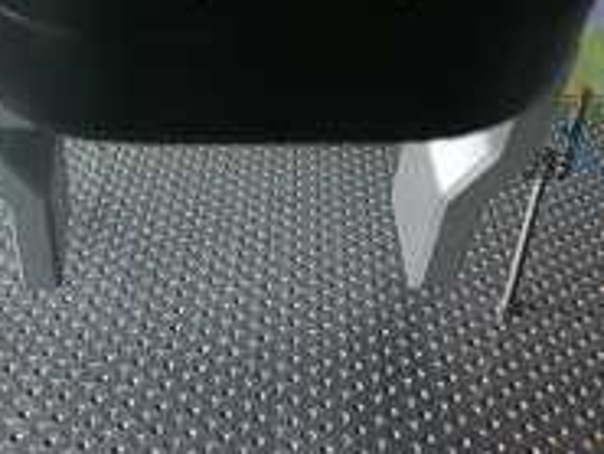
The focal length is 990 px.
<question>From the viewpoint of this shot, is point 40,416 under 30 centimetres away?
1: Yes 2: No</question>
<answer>2</answer>
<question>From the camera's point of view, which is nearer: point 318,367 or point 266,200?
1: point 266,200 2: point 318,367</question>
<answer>2</answer>
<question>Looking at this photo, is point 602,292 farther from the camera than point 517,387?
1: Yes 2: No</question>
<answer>1</answer>
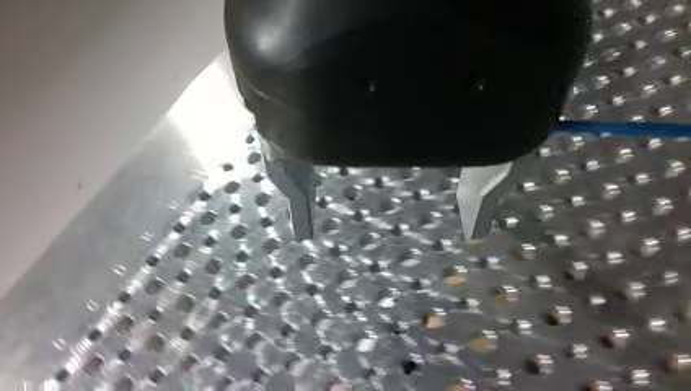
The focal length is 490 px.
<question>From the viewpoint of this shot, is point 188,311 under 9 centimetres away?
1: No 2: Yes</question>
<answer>1</answer>
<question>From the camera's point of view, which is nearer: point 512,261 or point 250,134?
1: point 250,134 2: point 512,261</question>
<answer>2</answer>
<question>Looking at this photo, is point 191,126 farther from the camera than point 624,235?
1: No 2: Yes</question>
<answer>2</answer>
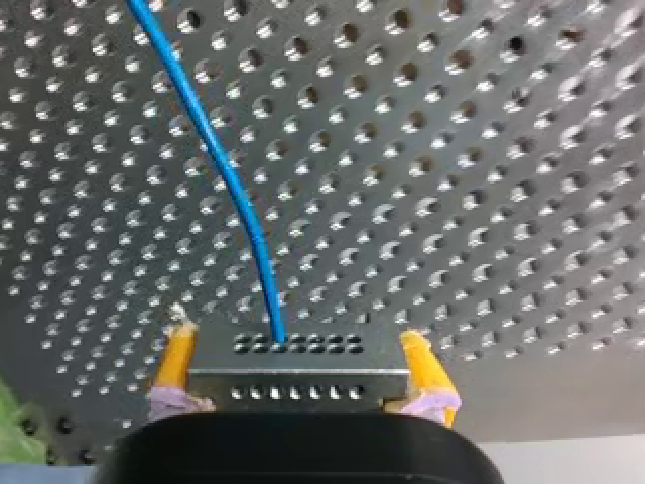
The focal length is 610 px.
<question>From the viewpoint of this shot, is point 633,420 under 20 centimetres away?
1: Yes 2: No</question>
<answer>2</answer>
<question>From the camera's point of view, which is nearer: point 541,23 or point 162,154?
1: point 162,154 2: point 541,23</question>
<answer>2</answer>
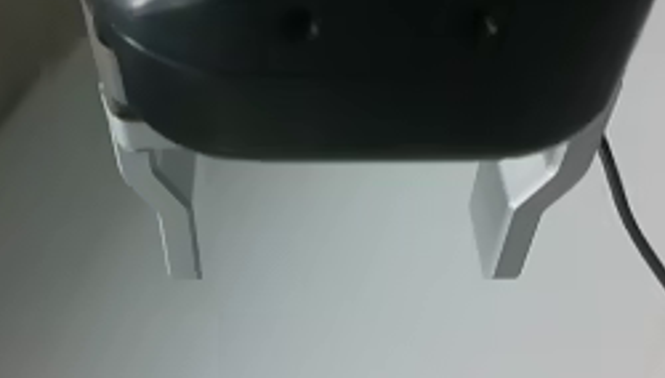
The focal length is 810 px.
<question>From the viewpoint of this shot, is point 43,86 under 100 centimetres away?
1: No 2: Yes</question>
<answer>1</answer>
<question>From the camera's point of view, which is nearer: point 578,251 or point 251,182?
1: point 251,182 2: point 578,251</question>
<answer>2</answer>
